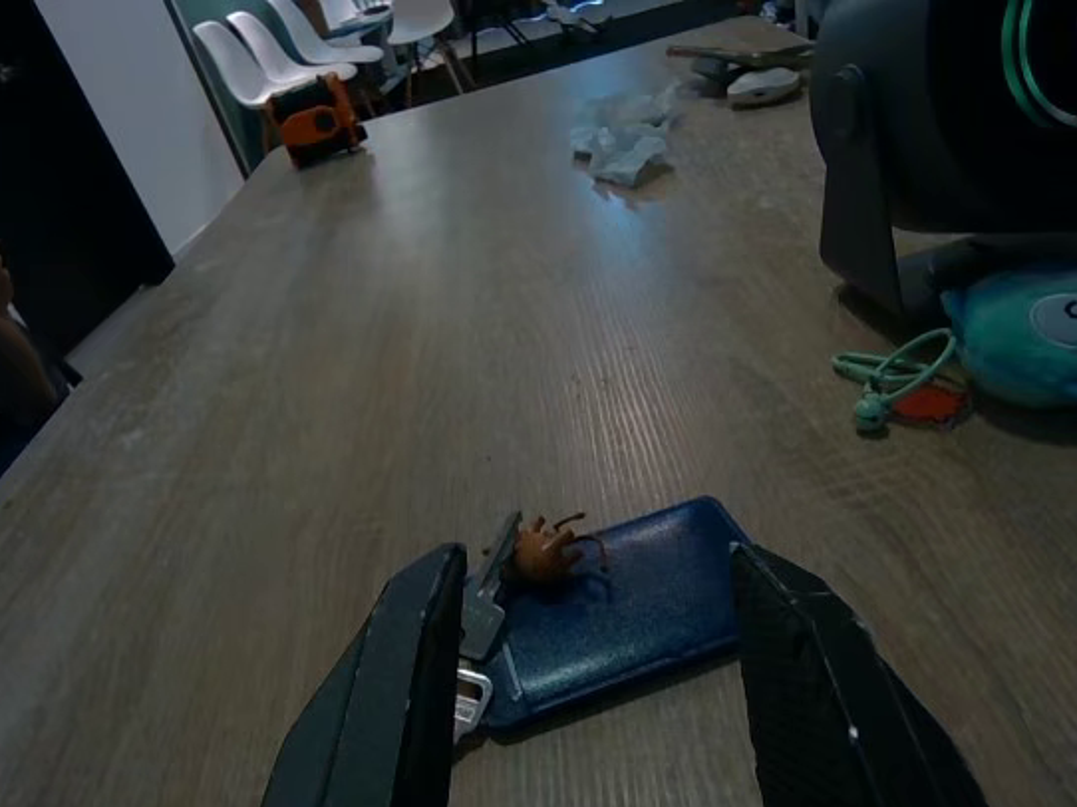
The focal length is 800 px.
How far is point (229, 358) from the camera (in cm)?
50.7
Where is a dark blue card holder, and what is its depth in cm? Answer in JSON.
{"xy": [585, 637], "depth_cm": 24.6}
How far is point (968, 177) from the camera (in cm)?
27.2
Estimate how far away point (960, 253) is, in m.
0.32
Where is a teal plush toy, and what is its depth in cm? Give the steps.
Location: (1048, 338)
Endpoints: (1058, 271), (1058, 406)
Span in pixels = 406 - 271 = 135 px
Physical span ≈ 4.5 cm
Depth = focal length · physical span / span in pixels = 800 · 4.5 / 135 = 26.7 cm
